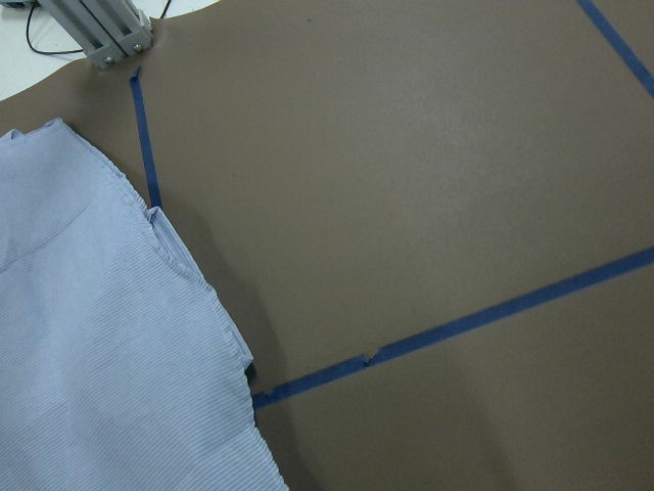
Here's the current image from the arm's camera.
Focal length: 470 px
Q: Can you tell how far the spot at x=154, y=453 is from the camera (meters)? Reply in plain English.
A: Seen from the camera, the spot at x=154, y=453 lies at a depth of 0.329 m.
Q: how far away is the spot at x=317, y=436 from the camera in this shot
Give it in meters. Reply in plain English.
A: The camera is separated from the spot at x=317, y=436 by 0.310 m.
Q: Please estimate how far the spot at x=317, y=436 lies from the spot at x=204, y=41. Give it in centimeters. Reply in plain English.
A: The segment joining the spot at x=317, y=436 and the spot at x=204, y=41 has a length of 38.7 cm.
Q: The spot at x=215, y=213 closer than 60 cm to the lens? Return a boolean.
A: True
